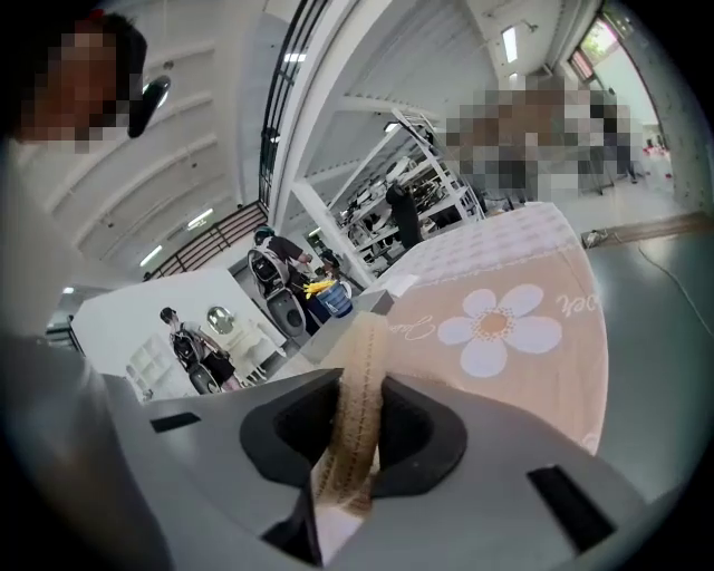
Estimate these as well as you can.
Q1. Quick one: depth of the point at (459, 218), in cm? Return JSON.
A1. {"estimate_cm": 204.6}

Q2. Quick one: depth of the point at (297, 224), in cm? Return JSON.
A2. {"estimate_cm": 553.0}

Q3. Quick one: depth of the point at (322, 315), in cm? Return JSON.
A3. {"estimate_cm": 166.4}

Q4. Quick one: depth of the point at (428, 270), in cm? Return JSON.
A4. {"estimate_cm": 49.1}

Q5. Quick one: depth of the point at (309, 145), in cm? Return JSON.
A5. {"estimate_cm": 185.3}

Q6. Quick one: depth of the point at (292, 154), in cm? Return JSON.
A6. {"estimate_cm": 205.3}

